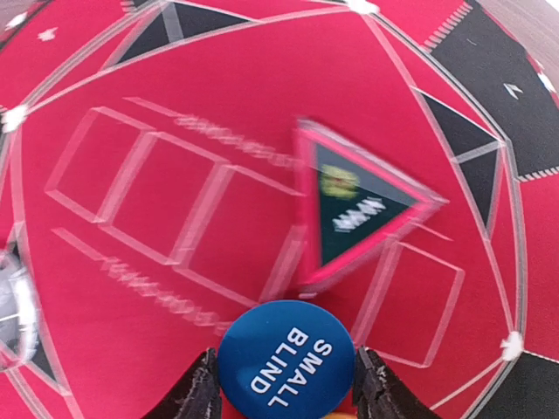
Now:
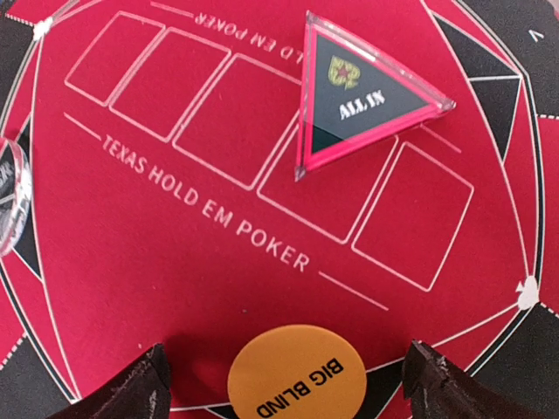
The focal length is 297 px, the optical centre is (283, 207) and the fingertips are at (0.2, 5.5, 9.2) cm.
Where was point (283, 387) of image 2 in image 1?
out of view
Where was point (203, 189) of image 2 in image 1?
[216, 312]
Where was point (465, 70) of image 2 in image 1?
[452, 148]
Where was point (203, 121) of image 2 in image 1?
[205, 242]
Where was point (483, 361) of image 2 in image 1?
[476, 410]
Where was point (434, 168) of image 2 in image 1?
[426, 260]
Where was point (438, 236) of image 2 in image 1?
[432, 320]
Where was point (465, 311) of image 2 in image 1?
[458, 375]
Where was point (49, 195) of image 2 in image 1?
[57, 314]
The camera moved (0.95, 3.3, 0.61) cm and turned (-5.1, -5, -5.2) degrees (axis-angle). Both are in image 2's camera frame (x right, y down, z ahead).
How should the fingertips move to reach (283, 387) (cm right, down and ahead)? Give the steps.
Same point in image 1: out of view, so can't triangulate
Estimated depth ≈ 8.9 cm
Right of the camera ≈ 0.0 cm
Down from the camera ≈ 6.2 cm
From the fingertips = (right, down, depth) - fingertips = (0.0, 6.2, 8.9) - (0.2, 5.5, 9.2) = (-0.2, 0.7, -0.3) cm
Between the fingers? yes
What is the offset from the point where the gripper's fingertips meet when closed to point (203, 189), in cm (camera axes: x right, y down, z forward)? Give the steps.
Same point in image 1: (216, 312)
Lens distortion: small
Without the rotation = (216, 312) rotated by (5.1, 5, 5.2) degrees = (236, 277)
Shift in y = 277 - 189 = 88 px
Pixels from centre = 277 - 207 = 70 px
Depth = (focal length · move down - pixels from centre · move ahead) / shift = (297 · 3.3 - 70 · 0.61) / 88 = (980.1 - 42.7) / 88 = 937.4 / 88 = 10.7 cm
Right of the camera = (x - centre x) · depth / focal length = (203 - 283) · 10.7 / 297 = -2.9 cm
Down from the camera = (y - centre y) · depth / focal length = (189 - 207) · 10.7 / 297 = -0.6 cm
From the fingertips = (right, down, depth) - fingertips = (-2.9, -0.6, 10.7) - (0.2, 5.5, 9.2) = (-3.1, -6.1, 1.5) cm
Between the fingers? no
